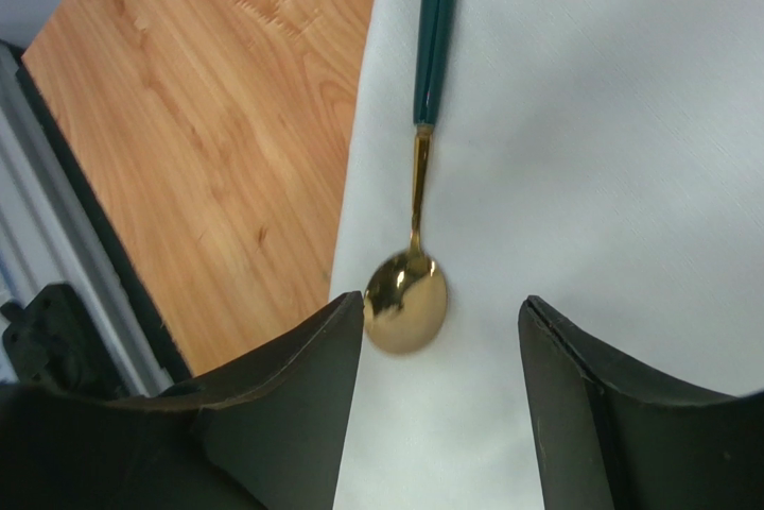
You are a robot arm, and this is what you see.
Gripper needs to go left or right to reach the spoon near (406, 296)?
Left
Gripper needs to go left or right to reach the white napkin near (663, 181)?
Right
Please report the left/right offset of the handle near (428, 52) from the gripper.
Left 5 mm
I need the approach-axis distance from the fingertips to the white napkin near (663, 181).
52 mm
Tell me the along-axis distance from the gripper's tips to the handle near (428, 52).
115 mm
